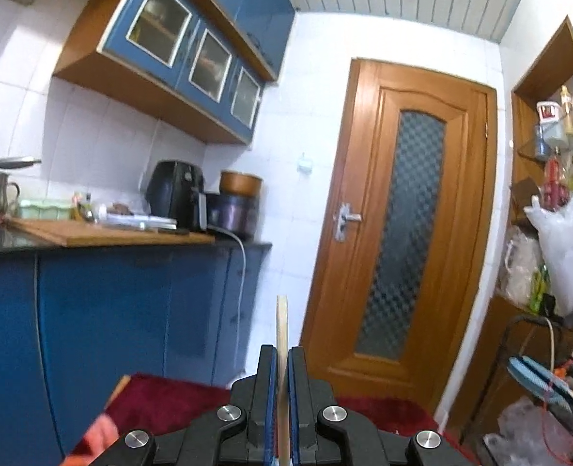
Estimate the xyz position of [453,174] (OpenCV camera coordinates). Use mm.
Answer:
(842, -323, 1344)

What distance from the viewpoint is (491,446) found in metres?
0.390

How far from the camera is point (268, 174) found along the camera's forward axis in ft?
5.413

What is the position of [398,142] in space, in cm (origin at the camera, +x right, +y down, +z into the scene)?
(56.3, -47.1, 140.2)

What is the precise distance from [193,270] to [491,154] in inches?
61.05

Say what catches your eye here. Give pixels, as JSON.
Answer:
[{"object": "thin wooden chopstick", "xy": [282, 328]}]

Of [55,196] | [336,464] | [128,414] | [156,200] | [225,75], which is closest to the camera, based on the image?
[336,464]

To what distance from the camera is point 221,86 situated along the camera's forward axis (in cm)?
125.4

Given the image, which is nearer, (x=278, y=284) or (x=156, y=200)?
(x=156, y=200)

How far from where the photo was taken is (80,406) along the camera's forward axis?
1.736ft

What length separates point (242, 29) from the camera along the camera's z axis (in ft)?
3.803

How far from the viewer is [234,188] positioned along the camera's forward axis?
1.458 metres

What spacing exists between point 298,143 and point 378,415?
56.03 inches

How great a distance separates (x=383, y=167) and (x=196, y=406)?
1330 mm

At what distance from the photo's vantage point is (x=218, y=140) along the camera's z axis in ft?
5.422

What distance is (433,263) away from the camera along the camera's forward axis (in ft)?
4.450

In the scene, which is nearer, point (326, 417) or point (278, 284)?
point (326, 417)

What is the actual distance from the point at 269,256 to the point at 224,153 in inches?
26.47
